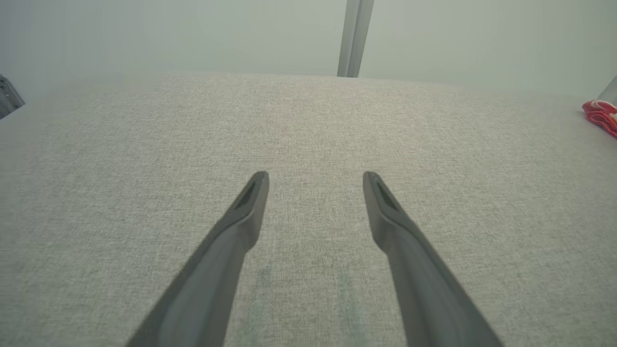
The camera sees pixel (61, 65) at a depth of 613 millimetres.
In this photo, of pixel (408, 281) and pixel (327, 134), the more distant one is pixel (327, 134).
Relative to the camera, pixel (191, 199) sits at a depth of 177 millimetres.
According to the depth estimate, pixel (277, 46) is 642 millimetres from the camera.
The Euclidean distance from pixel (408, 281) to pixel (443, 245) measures 123 millimetres.
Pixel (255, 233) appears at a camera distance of 82 millimetres.
